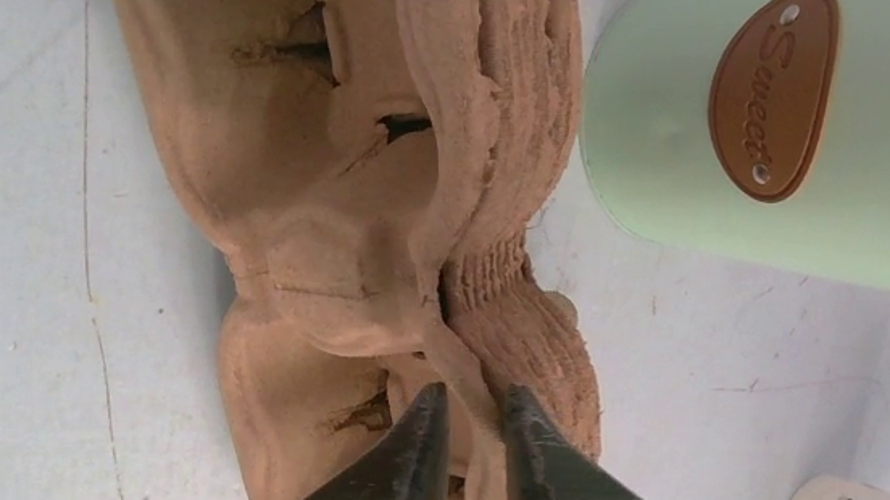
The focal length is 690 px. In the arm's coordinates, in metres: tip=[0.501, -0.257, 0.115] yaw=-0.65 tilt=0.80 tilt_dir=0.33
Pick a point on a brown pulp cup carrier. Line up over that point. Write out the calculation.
Brown pulp cup carrier: pixel (357, 60)
Spot straight below the gripper: (331, 309)
Gap right in the picture ≈ -0.006 m, ignoring height (the point only appears right of the landing spot because of the viewpoint)
Gap up in the picture ≈ 0.074 m
Picture right, in the arm's axes = (cos(yaw), sin(yaw)) = (cos(-0.65), sin(-0.65)) = (0.796, -0.605)
Picture up, in the arm's axes = (-sin(yaw), cos(yaw)) = (0.605, 0.796)
Move = gap right × picture right + gap up × picture up = -0.006 × (0.796, -0.605) + 0.074 × (0.605, 0.796) = (0.040, 0.063) m
New position = tip + move = (0.501, -0.257) + (0.040, 0.063) = (0.541, -0.194) m
Length of the move = √(0.040² + 0.063²) = 0.075 m
Lined up to begin with (within 0.02 m)? 0.075 ≥ 0.02, so no
